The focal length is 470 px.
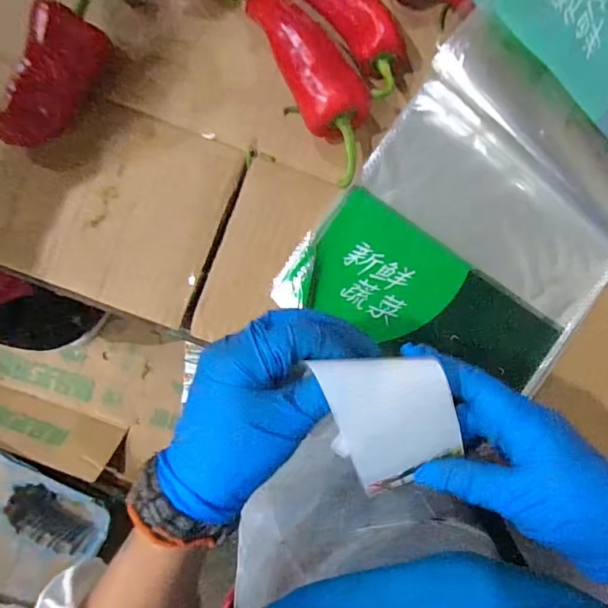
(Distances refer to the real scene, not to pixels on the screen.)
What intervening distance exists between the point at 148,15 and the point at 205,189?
141mm

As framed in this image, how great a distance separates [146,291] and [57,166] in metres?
0.116

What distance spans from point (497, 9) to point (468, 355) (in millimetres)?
238

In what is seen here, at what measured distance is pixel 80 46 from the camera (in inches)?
14.34

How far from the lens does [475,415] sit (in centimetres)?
25.4

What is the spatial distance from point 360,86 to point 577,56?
14.9 cm

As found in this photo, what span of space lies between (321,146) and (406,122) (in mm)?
67

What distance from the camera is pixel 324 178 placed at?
36.5 cm

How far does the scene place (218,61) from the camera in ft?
1.257

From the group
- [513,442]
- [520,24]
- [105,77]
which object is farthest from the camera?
[105,77]

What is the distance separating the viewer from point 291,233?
0.369m

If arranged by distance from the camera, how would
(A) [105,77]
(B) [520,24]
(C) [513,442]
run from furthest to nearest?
(A) [105,77]
(B) [520,24]
(C) [513,442]

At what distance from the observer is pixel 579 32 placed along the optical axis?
306mm

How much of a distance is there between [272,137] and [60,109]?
0.154 metres

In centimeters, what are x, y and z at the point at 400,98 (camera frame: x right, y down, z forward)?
(7.6, -15.7, 36.0)

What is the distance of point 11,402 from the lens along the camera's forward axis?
126.3cm

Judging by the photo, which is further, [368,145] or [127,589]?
[368,145]

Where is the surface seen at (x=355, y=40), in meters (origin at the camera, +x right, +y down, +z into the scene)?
(0.039, -0.190, 0.345)

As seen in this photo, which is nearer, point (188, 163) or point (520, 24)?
point (520, 24)

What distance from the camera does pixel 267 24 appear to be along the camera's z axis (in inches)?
13.19

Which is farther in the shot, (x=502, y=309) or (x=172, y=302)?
(x=172, y=302)

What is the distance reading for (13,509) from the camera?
1.146m

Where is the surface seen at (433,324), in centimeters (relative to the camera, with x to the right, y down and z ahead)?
(10.1, 1.6, 34.8)
